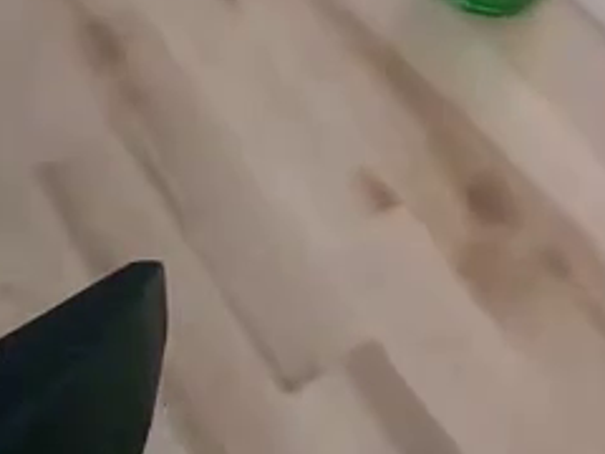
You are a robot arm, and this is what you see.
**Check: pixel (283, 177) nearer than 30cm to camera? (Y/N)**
N

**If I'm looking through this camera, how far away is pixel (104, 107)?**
40.2cm

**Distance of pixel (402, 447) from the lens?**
33.0cm

